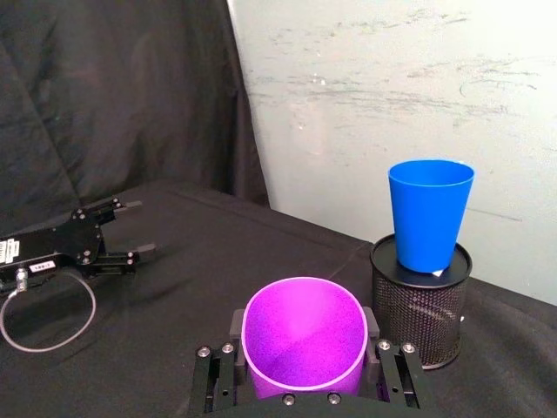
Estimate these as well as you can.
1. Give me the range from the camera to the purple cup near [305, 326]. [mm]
167 millimetres.
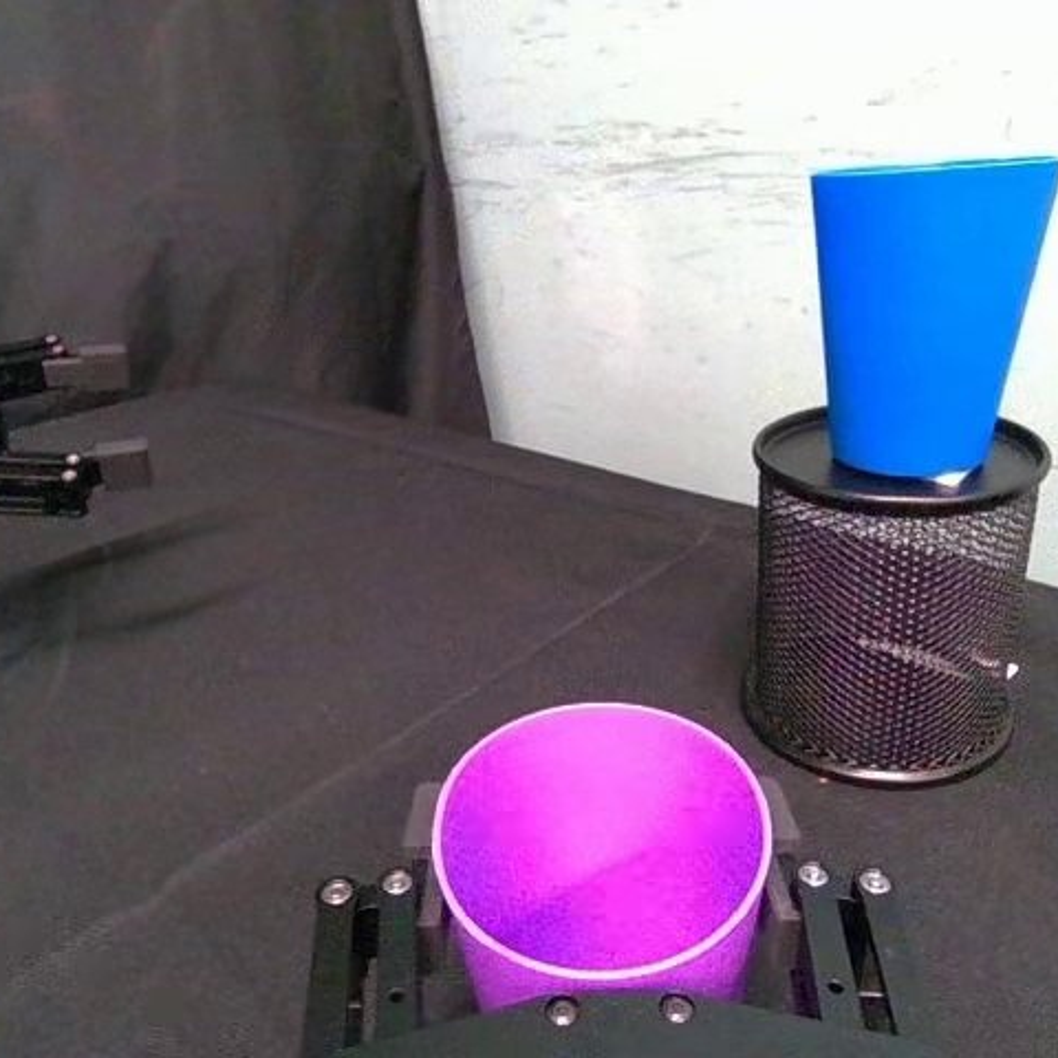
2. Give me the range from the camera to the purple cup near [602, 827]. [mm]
167 millimetres.
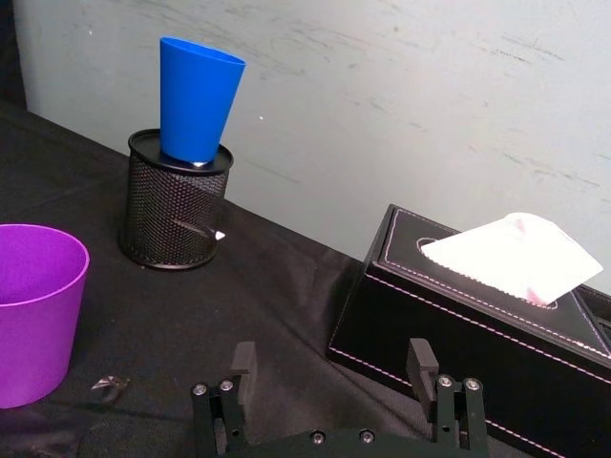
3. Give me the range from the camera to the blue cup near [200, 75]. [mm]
261 millimetres.
